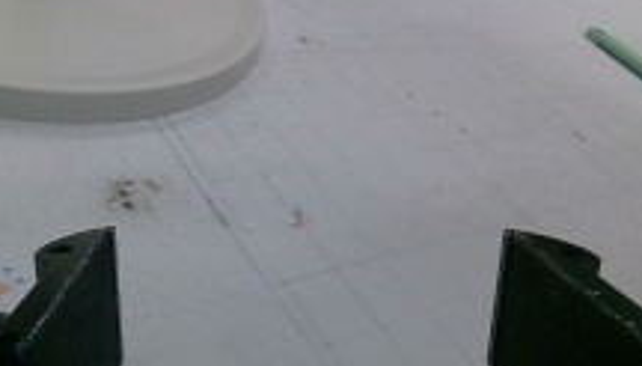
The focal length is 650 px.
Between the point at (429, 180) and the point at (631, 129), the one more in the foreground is the point at (429, 180).
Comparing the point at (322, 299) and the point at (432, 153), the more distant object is the point at (432, 153).
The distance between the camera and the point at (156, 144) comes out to 22.5 centimeters.
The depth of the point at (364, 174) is 25.4 centimeters.
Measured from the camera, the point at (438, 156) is 28.4 centimeters away.
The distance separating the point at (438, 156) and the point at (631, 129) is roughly 15.2 centimeters.
